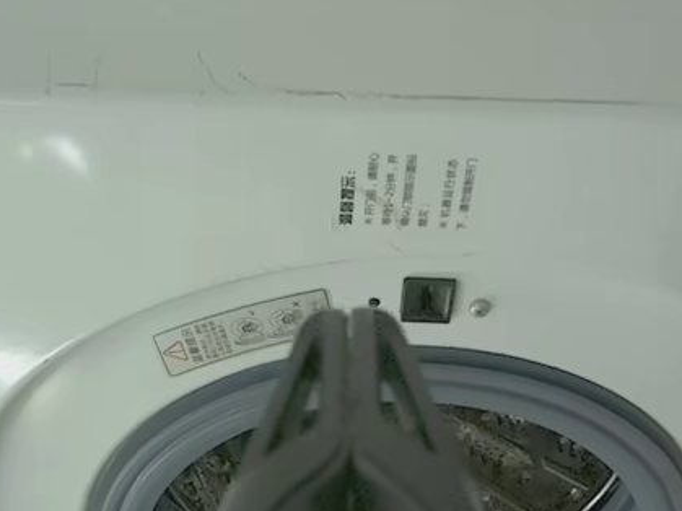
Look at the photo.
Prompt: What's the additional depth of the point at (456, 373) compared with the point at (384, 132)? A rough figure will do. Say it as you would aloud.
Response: Four inches

